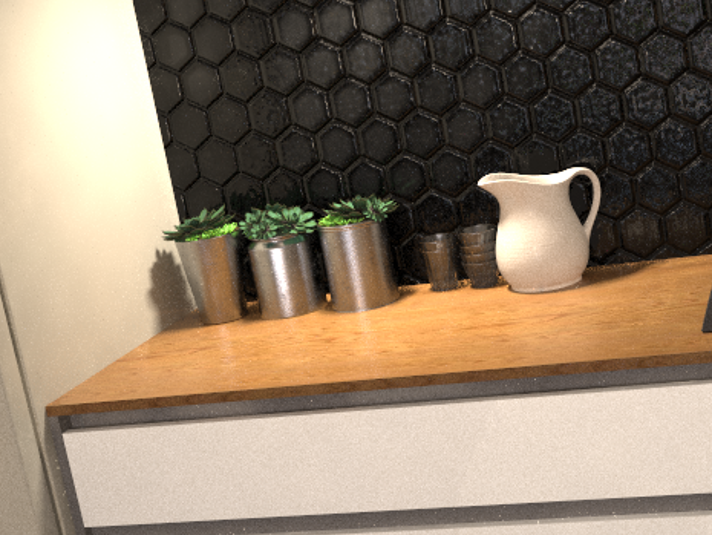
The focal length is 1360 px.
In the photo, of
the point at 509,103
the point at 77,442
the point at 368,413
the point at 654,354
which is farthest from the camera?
the point at 509,103

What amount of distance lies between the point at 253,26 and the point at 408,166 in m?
0.41

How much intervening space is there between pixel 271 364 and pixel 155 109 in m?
0.72

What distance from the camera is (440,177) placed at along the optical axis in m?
2.62

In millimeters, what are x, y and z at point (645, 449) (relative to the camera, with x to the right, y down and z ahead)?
(431, 272, 1995)

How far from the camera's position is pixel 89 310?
247cm

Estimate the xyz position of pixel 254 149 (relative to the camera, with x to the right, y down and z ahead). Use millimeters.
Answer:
(-200, -235, 2727)

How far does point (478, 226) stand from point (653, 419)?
72 cm

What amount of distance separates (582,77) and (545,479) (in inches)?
31.7

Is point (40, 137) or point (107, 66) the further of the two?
point (107, 66)

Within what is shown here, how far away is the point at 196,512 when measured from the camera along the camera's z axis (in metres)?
2.27

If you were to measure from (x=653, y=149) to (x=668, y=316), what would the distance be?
45 centimetres

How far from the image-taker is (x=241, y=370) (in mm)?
2306

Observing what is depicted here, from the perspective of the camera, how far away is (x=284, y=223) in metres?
2.62

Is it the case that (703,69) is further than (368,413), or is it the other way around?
(703,69)

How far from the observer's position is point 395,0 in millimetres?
2557

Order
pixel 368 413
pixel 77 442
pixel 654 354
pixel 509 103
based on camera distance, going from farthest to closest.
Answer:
pixel 509 103
pixel 77 442
pixel 368 413
pixel 654 354

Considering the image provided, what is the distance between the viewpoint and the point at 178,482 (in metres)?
2.27

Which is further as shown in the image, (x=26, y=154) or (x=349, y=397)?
(x=26, y=154)

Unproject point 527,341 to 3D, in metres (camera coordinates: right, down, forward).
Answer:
(0.27, 0.12, 2.15)

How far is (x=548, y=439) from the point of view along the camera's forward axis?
6.70 feet

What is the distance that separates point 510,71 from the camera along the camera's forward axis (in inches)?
99.2

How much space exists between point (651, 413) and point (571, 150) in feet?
2.28
